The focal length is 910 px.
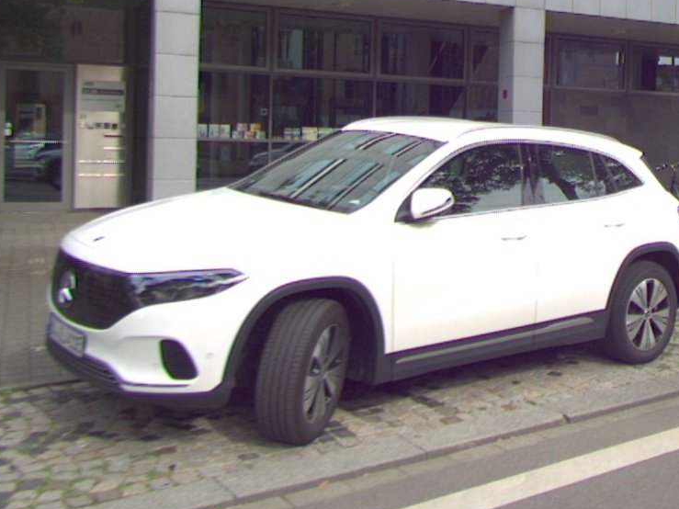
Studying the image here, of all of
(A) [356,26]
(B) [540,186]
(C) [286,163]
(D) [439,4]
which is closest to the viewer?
(B) [540,186]

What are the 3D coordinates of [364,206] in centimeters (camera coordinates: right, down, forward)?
(14, -25, 493)

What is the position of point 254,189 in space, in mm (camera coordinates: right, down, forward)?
(-484, -376, 5594)

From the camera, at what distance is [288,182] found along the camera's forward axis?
5774mm

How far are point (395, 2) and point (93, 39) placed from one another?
944cm

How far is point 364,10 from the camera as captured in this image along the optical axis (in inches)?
684

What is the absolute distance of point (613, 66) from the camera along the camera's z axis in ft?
93.2

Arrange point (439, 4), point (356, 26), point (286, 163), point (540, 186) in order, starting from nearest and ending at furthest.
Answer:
point (540, 186) < point (286, 163) < point (439, 4) < point (356, 26)

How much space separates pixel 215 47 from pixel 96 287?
2306 cm

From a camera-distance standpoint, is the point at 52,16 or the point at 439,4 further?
the point at 52,16

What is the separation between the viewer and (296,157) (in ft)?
20.5

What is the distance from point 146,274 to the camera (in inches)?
183

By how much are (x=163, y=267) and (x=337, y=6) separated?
43.5 ft

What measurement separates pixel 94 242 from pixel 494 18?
14.1 metres

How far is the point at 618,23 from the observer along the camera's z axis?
17538 mm

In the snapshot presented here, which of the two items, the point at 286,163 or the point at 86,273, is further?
the point at 286,163

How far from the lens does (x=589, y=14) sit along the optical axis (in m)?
16.4

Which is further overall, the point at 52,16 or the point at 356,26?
the point at 52,16

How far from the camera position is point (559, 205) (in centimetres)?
574

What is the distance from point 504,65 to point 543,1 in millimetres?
1315

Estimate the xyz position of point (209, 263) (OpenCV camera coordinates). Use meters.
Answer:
(-0.60, 0.03, 4.59)

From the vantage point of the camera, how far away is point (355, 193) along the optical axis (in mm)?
5292

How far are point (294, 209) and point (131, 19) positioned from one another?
48.0ft
